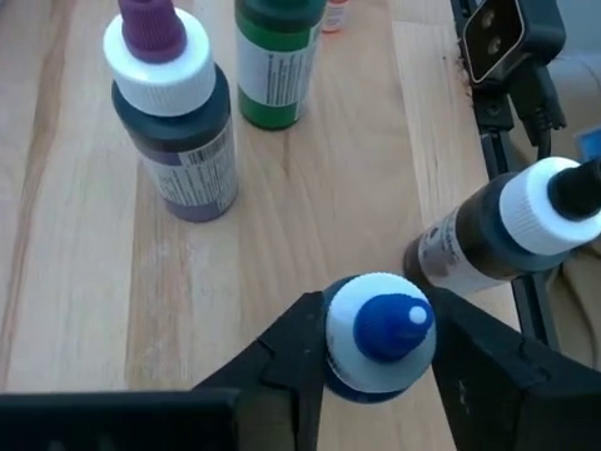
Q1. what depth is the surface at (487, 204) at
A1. ~12.8 cm

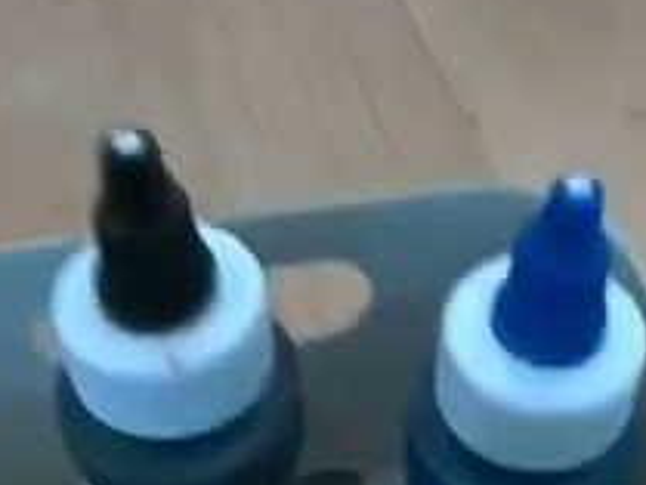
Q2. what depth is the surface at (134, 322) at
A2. ~13.2 cm

